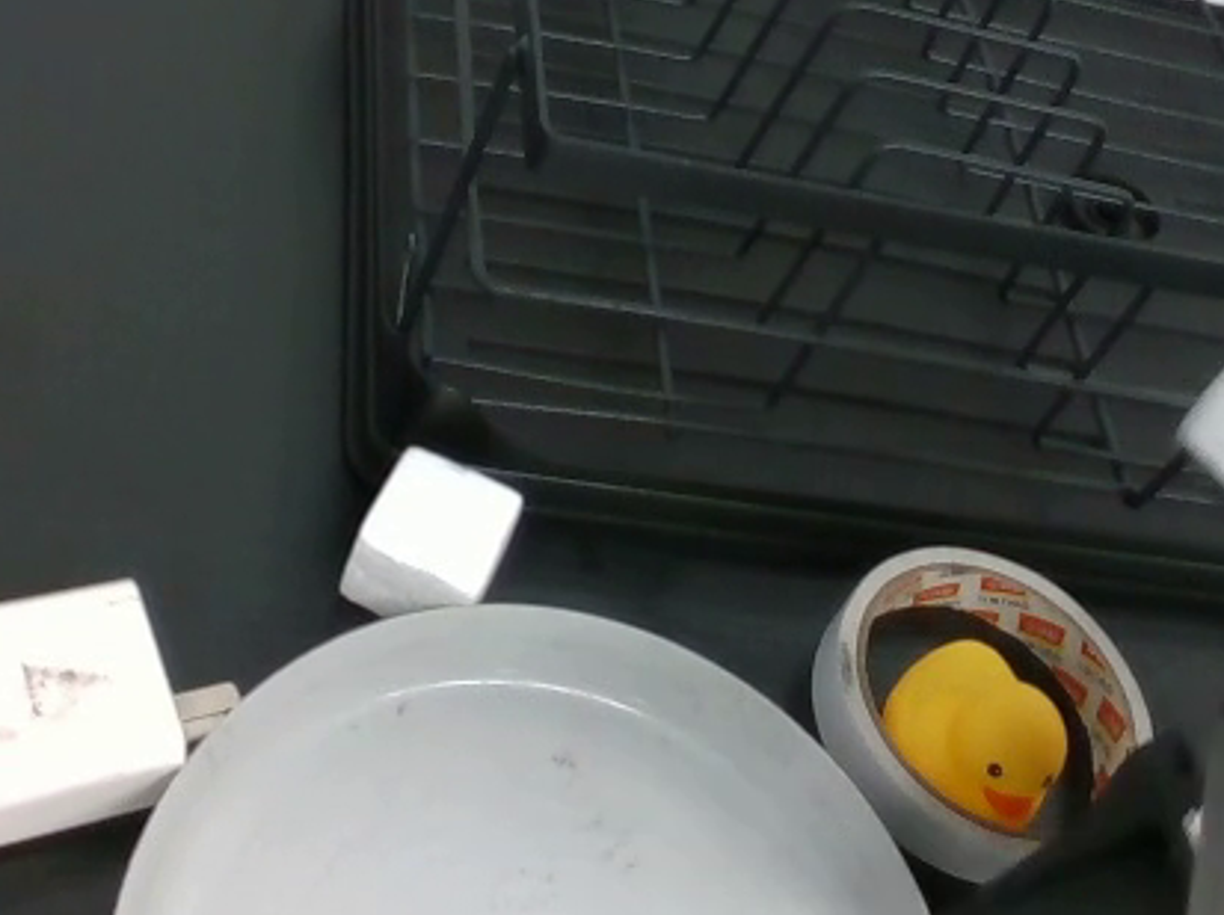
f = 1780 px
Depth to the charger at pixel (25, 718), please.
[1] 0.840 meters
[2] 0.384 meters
2

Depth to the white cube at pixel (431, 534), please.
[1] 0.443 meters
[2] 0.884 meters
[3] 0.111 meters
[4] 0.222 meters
1

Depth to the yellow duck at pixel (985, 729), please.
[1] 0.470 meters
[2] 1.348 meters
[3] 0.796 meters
1

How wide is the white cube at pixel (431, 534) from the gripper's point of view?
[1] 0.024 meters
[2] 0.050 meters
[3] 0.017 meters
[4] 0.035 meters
4

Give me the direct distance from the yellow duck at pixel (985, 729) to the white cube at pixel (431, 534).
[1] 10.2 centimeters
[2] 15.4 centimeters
2

